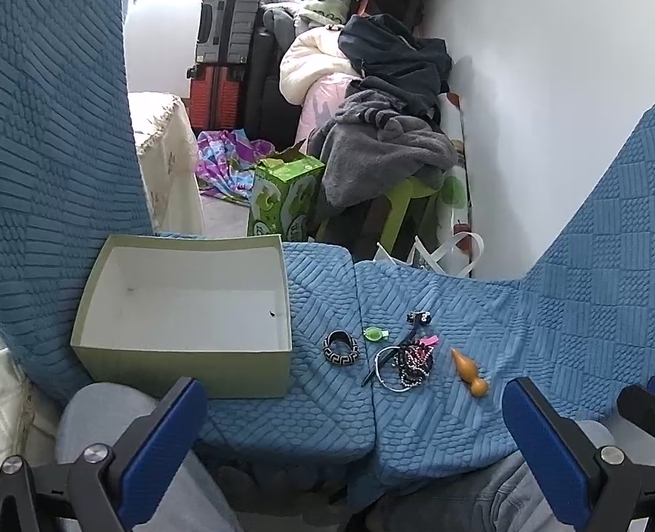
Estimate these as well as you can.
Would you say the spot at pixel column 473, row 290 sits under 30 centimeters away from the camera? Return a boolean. false
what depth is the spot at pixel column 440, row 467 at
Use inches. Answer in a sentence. Relative to the camera, the spot at pixel column 440, row 467 sits at a depth of 14.4 inches.
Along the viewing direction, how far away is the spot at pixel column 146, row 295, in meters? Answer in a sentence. From the lens, the spot at pixel column 146, row 295 is about 0.476 meters away.
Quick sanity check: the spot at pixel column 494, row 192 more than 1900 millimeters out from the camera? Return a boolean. false
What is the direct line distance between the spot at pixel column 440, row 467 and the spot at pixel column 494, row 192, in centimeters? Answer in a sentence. In the real scene, the spot at pixel column 440, row 467 and the spot at pixel column 494, row 192 are separated by 76.7 centimeters, point to point.
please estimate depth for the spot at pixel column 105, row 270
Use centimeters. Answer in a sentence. Along the camera's viewing axis, the spot at pixel column 105, row 270 is 39.2 centimeters out.
